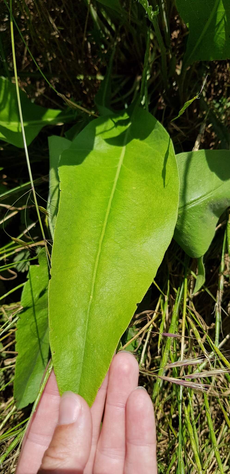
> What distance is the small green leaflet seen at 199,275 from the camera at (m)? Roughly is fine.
0.27 m
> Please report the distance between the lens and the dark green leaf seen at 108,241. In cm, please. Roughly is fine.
22 cm
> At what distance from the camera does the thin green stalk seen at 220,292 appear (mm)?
283 mm
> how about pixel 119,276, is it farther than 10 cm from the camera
Yes
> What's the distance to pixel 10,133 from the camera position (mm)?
272 mm
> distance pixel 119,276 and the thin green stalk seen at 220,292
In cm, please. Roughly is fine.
10 cm
